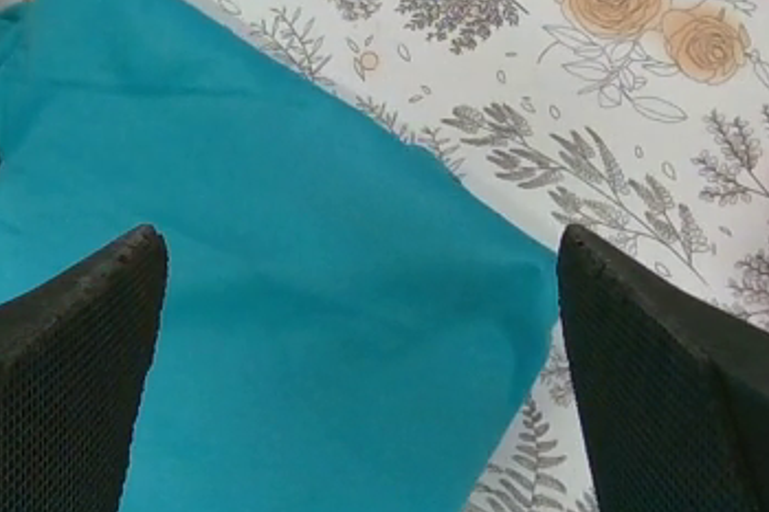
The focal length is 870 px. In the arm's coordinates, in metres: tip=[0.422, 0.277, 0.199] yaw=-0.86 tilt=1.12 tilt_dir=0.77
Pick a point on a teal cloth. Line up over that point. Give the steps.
Teal cloth: at (357, 332)
Going straight down, the gripper lands at: (422, 299)
Error right in the picture ≈ -0.023 m
Error up in the picture ≈ -0.012 m
Picture right, in the arm's axes = (cos(yaw), sin(yaw)) = (cos(-0.86), sin(-0.86)) = (0.652, -0.758)
Picture up, in the arm's axes = (-sin(yaw), cos(yaw)) = (0.758, 0.652)
Move = error right · picture right + error up · picture up = -0.023 · (0.652, -0.758) + (-0.012) · (0.758, 0.652) = (-0.024, 0.010) m
Target = tip + move = (0.422, 0.277) + (-0.024, 0.010) = (0.398, 0.287) m
Length of the move = √((-0.024)² + 0.010²) = 0.026 m
Lined up before moving (within 0.02 m)? 0.026 ≥ 0.02, so no
